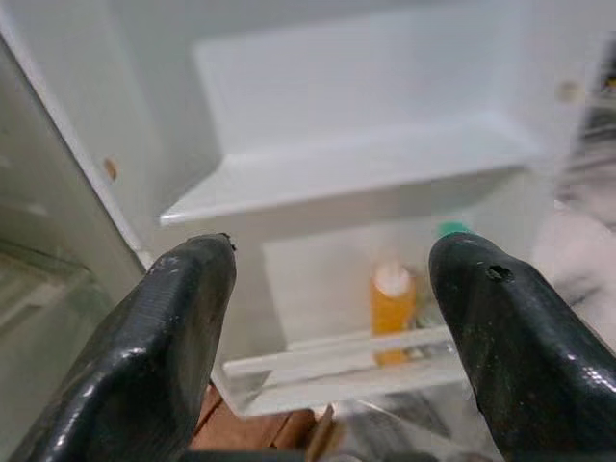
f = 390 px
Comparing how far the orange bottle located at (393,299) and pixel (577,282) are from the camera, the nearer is the orange bottle located at (393,299).
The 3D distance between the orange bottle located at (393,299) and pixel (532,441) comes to 39.7 cm.
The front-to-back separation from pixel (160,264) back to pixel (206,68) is 23.2 cm.
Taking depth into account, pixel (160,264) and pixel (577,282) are 117.6 cm apart.
